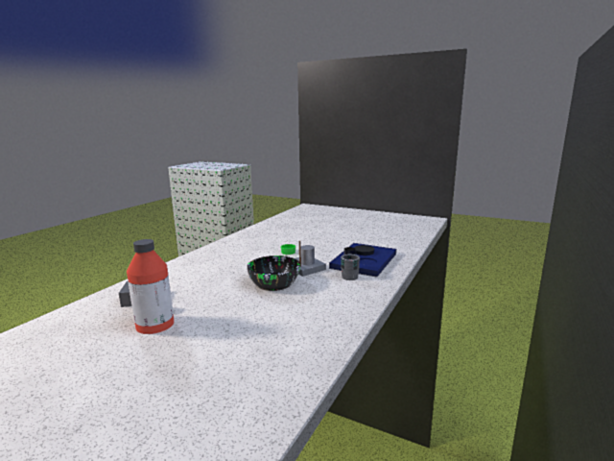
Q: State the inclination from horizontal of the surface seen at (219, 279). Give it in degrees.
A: 0
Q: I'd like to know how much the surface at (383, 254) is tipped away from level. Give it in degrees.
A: 1
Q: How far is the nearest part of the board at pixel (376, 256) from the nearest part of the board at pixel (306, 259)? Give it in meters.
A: 0.008
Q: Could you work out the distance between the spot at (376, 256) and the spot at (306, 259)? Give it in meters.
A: 0.170
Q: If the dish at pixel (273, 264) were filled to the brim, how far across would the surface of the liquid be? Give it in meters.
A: 0.101
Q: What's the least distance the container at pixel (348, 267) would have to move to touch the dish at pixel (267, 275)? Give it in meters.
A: 0.088
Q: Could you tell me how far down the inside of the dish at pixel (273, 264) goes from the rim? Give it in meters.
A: 0.034
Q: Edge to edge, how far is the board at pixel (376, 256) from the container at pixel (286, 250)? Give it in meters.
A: 0.118
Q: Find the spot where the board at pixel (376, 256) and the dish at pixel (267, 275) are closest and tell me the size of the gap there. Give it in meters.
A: 0.088
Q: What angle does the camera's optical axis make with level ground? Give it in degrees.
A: 17
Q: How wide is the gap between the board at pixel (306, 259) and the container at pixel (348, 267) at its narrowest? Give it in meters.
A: 0.047
